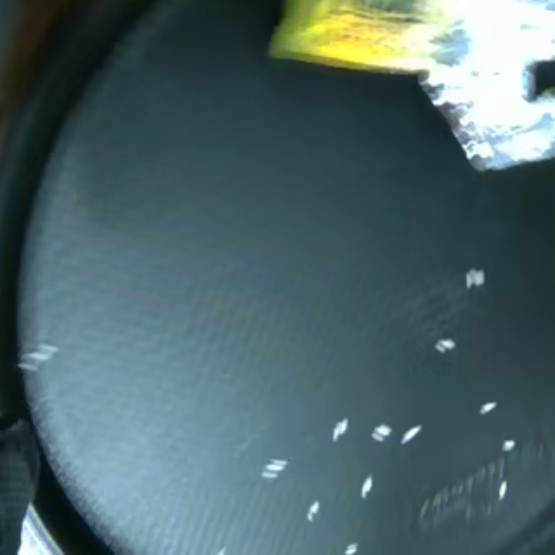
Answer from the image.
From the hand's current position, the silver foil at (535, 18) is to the right.
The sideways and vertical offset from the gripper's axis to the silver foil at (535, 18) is 9 centimeters right and 6 centimeters up.
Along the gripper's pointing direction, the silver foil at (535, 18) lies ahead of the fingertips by 16 centimeters.
